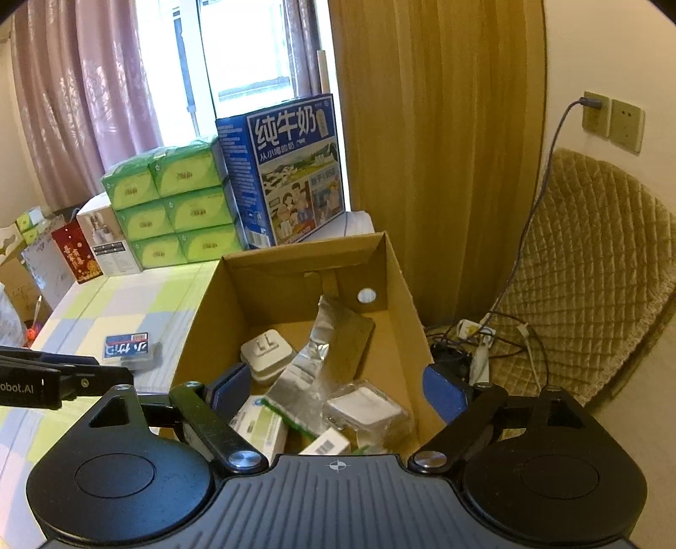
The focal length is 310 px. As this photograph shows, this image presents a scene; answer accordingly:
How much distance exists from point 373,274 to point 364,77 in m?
0.417

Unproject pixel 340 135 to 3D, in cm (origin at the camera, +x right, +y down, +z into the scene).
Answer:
(0.7, -33.0, 60.8)

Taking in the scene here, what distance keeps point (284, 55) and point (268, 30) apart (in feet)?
1.032

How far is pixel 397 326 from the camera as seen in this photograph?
1.254 feet

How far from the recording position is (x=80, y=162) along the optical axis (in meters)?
1.172

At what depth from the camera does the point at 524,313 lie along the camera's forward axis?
690 mm

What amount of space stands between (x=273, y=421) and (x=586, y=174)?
0.666 m

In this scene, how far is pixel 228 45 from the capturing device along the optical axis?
2.095 meters

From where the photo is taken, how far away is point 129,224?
549mm

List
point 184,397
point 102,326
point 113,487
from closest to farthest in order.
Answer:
point 113,487 → point 184,397 → point 102,326

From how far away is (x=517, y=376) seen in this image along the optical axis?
675mm

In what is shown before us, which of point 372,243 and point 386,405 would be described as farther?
point 372,243

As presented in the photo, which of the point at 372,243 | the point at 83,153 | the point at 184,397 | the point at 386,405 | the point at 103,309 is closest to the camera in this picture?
the point at 184,397

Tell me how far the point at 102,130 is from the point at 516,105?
5.762ft

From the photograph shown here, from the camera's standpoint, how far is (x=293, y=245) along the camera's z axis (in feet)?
1.236

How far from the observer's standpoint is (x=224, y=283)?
0.378m

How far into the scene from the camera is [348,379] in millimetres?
353

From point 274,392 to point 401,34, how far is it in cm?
65.6

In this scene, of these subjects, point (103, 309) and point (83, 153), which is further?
point (83, 153)

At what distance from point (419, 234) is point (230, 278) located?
1.689 ft

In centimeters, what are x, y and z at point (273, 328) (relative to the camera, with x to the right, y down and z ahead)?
(-9.3, 5.1, 45.1)

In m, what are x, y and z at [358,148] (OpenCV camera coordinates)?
(0.046, -0.305, 0.618)
